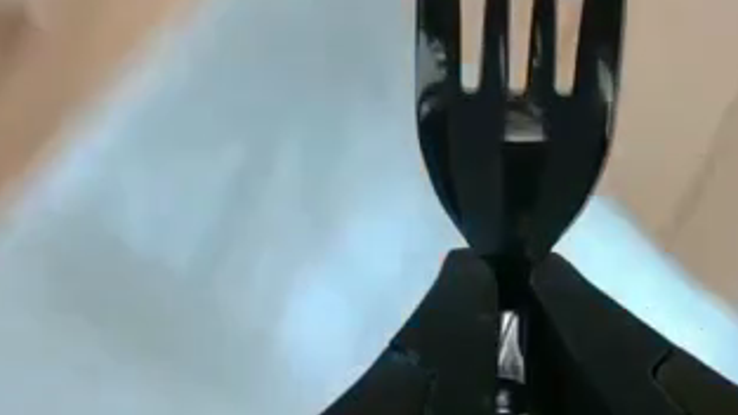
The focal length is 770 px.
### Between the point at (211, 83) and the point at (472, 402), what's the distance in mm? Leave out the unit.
188

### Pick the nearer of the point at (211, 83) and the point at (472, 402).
point at (472, 402)

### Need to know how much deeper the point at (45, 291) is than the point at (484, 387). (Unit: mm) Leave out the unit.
180

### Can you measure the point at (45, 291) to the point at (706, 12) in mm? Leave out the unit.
235

